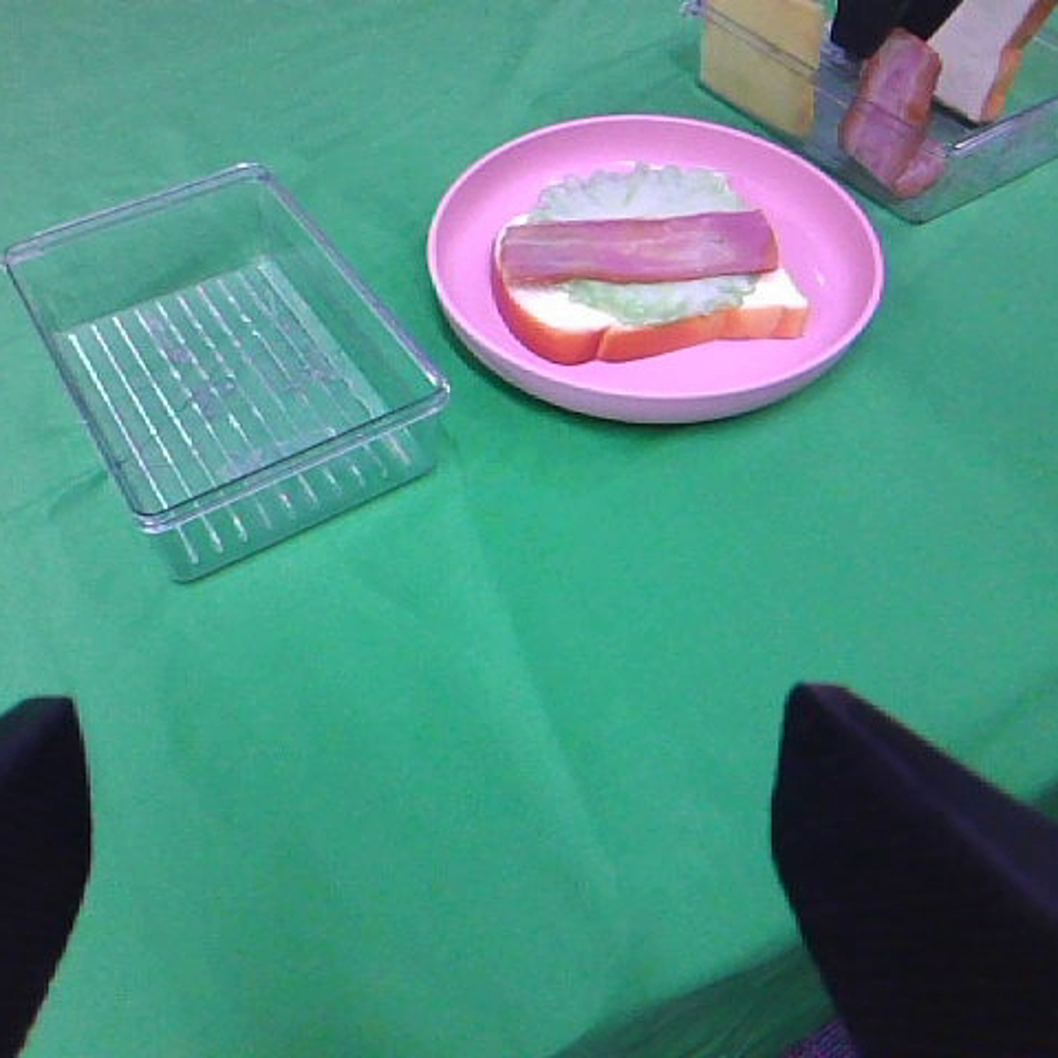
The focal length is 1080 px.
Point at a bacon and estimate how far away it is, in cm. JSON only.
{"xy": [704, 243], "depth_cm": 51.2}
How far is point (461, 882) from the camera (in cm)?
35.5
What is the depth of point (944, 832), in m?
0.087
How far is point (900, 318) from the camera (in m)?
0.523
